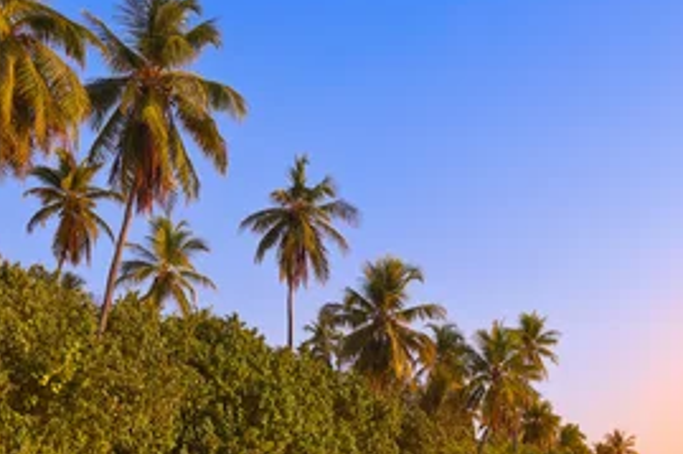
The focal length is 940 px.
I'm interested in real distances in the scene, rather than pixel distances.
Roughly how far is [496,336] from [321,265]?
22.0m

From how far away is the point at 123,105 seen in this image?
28541 millimetres

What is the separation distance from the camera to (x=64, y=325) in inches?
814

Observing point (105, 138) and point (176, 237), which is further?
point (176, 237)

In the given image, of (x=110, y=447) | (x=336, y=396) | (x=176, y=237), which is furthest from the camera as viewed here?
(x=176, y=237)

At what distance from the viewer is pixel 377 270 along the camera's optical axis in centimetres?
4706

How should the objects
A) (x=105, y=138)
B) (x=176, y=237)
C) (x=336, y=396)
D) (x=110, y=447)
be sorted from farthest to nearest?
(x=176, y=237) → (x=336, y=396) → (x=105, y=138) → (x=110, y=447)

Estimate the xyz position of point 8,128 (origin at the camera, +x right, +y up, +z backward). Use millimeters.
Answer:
(-7763, 2263, -22756)

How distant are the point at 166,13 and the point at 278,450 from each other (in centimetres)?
1365

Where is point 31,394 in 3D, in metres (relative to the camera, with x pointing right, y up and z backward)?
(-5.71, -3.12, -17.47)

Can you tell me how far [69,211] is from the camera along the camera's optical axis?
4023 cm

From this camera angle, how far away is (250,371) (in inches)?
1159

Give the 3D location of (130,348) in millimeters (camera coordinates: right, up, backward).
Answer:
(-5480, -3216, -24630)

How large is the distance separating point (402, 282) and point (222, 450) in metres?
20.6

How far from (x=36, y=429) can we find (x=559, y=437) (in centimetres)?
6525

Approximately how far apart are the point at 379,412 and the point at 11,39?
73.6 ft

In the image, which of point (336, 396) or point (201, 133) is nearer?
point (201, 133)

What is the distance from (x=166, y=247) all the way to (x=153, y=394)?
2298 centimetres

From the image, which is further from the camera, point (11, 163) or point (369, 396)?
point (369, 396)

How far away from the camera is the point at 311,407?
1242 inches

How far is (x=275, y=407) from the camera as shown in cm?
2910

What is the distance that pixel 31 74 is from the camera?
22885 mm

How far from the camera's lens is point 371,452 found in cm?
3680
